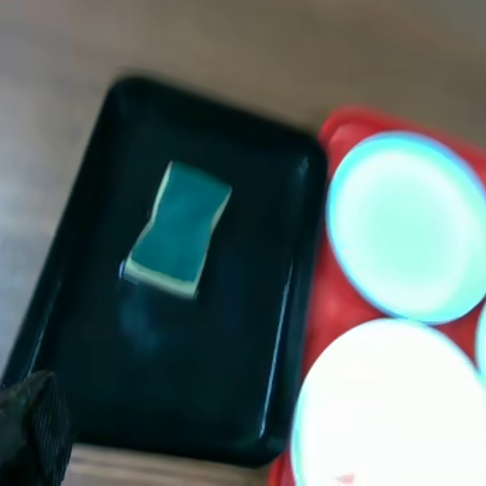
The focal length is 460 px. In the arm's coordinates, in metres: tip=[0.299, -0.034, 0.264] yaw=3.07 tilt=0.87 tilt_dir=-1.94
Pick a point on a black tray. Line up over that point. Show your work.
Black tray: pixel (175, 366)
Going straight down, the gripper lands at: (170, 402)
Offset right in the image ≈ 0.001 m
Offset up in the image ≈ 0.025 m
Image right, in the arm's axes = (cos(yaw), sin(yaw)) = (cos(3.07), sin(3.07)) = (-0.997, 0.072)
Image up, in the arm's axes = (-sin(yaw), cos(yaw)) = (-0.072, -0.997)
Move = offset right × image right + offset up × image up = 0.001 × (-0.997, 0.072) + 0.025 × (-0.072, -0.997) = (-0.003, -0.025) m
New position = tip + move = (0.299, -0.034) + (-0.003, -0.025) = (0.296, -0.059) m
Distance to move = √((-0.003)² + (-0.025)²) = 0.025 m
Lined up before moving (within 0.02 m)? 0.025 ≥ 0.02, so no
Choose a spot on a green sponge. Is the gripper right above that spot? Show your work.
Green sponge: pixel (165, 259)
Going straight down, the gripper lands at: (170, 402)
Offset right in the image ≈ -0.016 m
Offset up in the image ≈ 0.097 m
Image right, in the arm's axes = (cos(yaw), sin(yaw)) = (cos(3.07), sin(3.07)) = (-0.997, 0.072)
Image up, in the arm's axes = (-sin(yaw), cos(yaw)) = (-0.072, -0.997)
Move = offset right × image right + offset up × image up = -0.016 × (-0.997, 0.072) + 0.097 × (-0.072, -0.997) = (0.009, -0.098) m
New position = tip + move = (0.299, -0.034) + (0.009, -0.098) = (0.308, -0.132) m
Distance to move = √(0.009² + (-0.098)²) = 0.098 m
Lined up (within 0.02 m)? 0.098 ≥ 0.02, so no
